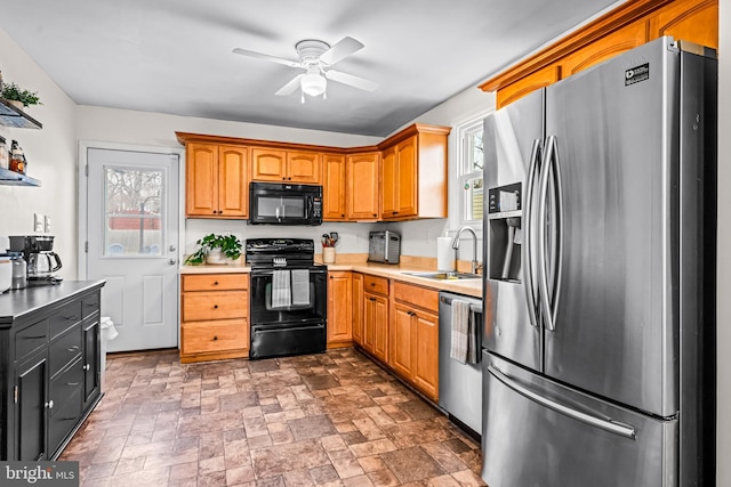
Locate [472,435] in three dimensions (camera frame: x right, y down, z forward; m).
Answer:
(0.63, 1.13, 2.55)

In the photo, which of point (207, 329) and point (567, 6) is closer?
point (567, 6)

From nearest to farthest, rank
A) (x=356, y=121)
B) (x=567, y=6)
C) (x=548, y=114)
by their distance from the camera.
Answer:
(x=548, y=114) < (x=567, y=6) < (x=356, y=121)

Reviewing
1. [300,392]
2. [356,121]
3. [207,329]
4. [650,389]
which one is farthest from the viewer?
[356,121]

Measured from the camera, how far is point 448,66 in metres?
3.24

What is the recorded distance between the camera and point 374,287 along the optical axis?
3.98m

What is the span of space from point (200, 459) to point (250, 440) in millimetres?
295

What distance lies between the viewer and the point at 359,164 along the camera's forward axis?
4793mm

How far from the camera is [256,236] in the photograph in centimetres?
480

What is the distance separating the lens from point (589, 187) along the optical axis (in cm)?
151

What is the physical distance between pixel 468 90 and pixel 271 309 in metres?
2.69

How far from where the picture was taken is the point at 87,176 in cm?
426

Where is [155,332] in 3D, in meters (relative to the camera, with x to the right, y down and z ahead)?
(-2.17, 0.92, 4.48)

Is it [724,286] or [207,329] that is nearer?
[724,286]

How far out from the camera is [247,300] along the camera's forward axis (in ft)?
13.6

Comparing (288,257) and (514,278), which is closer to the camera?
(514,278)

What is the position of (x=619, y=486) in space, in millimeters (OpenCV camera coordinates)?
(823, 788, 1406)

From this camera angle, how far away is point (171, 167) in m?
4.53

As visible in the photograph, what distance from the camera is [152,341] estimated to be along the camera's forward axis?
447 cm

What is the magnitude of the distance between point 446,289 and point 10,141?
3008 mm

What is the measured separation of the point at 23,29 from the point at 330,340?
11.2 feet

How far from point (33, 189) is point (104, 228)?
1.15 m

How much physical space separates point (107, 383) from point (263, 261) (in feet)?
5.87
